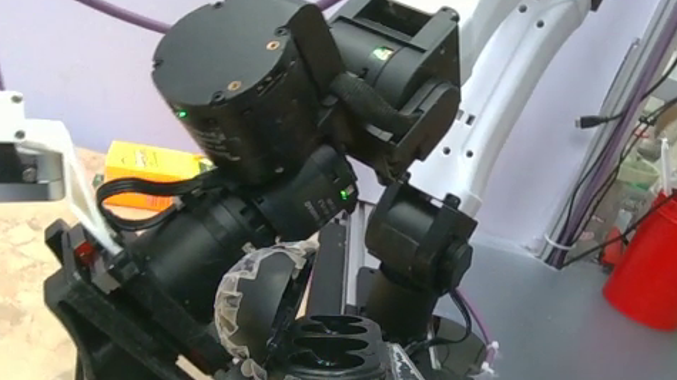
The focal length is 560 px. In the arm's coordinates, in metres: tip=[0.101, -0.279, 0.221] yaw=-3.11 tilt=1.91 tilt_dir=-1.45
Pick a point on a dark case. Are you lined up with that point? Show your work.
Dark case: pixel (325, 377)
Going straight down, the gripper lands: below the image
Error right in the image ≈ -0.005 m
Error up in the image ≈ -0.040 m, after correcting for the viewing angle (in raw pixels, the point is above the landing spot)
Image right, in the arm's axes = (cos(yaw), sin(yaw)) = (cos(-3.11), sin(-3.11)) = (-1.000, -0.032)
Image up, in the arm's axes = (-sin(yaw), cos(yaw)) = (0.032, -1.000)
Move = error right × image right + error up × image up = -0.005 × (-1.000, -0.032) + (-0.040) × (0.032, -1.000) = (0.004, 0.040) m
Target = tip + move = (0.101, -0.279) + (0.004, 0.040) = (0.105, -0.239) m
Distance to move = √(0.004² + 0.040²) = 0.040 m
Lined up (within 0.02 m)? 0.040 ≥ 0.02, so no
